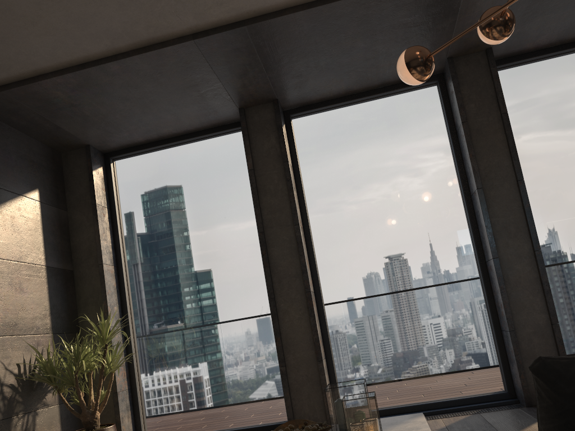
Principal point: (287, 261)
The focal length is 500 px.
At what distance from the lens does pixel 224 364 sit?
15.4 ft

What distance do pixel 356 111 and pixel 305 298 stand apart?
186 cm

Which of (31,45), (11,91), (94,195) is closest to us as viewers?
(31,45)

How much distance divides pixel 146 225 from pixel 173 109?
120 cm

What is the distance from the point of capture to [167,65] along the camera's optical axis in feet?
12.3

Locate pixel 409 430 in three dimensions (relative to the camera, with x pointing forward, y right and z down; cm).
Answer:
(240, 59, 82)

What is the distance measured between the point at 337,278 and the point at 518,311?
1544 mm

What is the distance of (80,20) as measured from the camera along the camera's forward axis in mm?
3185

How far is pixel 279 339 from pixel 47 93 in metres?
2.72

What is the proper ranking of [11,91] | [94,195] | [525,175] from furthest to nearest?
[94,195] → [525,175] → [11,91]

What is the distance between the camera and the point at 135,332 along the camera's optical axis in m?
4.88

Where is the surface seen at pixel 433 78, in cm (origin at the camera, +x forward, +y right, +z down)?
(460, 135, -169)

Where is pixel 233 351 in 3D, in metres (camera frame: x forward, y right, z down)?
(4.68, -0.51, 0.86)

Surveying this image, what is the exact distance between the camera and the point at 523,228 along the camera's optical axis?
13.4 ft

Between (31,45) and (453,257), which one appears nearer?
(31,45)

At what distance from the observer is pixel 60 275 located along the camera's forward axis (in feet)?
15.0

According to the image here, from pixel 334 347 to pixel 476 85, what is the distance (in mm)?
2622

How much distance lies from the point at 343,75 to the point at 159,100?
1610mm

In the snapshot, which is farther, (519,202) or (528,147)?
(528,147)

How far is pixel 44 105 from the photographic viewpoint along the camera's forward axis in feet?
13.2

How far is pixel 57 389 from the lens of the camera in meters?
4.01

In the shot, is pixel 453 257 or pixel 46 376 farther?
pixel 453 257

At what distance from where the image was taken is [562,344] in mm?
3917
